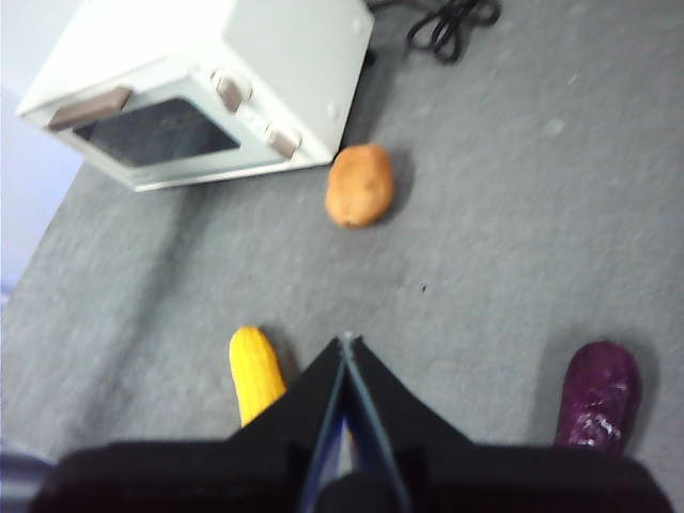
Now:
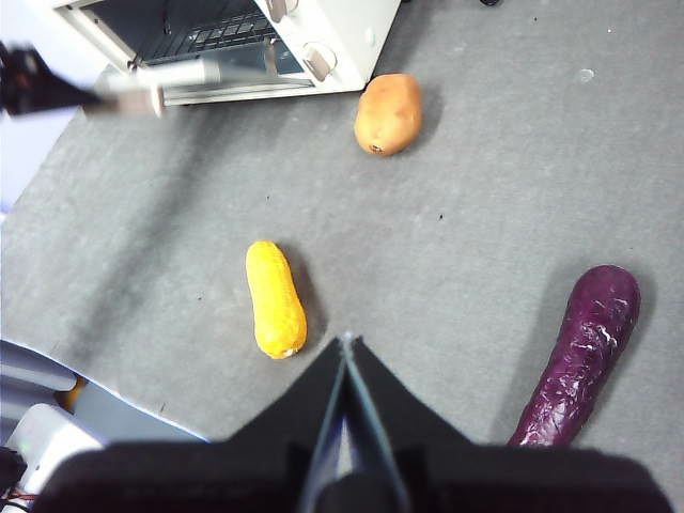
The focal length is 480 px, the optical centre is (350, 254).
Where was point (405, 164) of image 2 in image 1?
[382, 233]
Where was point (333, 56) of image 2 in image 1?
[297, 135]
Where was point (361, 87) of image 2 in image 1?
[330, 159]
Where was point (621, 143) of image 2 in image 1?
[600, 198]
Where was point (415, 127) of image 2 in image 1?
[387, 196]
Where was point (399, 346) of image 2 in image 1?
hidden
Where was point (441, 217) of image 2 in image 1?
[424, 289]
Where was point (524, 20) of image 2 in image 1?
[485, 76]
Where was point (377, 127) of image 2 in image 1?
[348, 203]
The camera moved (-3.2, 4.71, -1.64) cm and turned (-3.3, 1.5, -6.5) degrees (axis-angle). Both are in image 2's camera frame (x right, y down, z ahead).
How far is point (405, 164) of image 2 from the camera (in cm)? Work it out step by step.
Match in image 1: (382, 233)
Lens distortion: small
Without the rotation = (382, 233) rotated by (3.3, -1.5, 6.5) degrees = (373, 208)
Shift in y = 208 - 164 = 44 px
Pixels from centre = 208 - 254 = -46 px
Depth = (focal length * move down - pixels from centre * move ahead) / shift = (480 * 4.71 - (-46) * (-1.64)) / 44 = (2260.8 - 75.44) / 44 = 2185.36 / 44 = 49.7 cm
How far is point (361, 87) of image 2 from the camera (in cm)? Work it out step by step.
Match in image 1: (330, 159)
Lens distortion: small
Without the rotation = (330, 159) rotated by (3.3, -1.5, 6.5) degrees = (330, 127)
Shift in y = 127 - 87 = 40 px
Pixels from centre = 127 - 254 = -127 px
Depth = (focal length * move down - pixels from centre * move ahead) / shift = (480 * 4.71 - (-127) * (-1.64)) / 40 = (2260.8 - 208.28) / 40 = 2052.52 / 40 = 51.3 cm
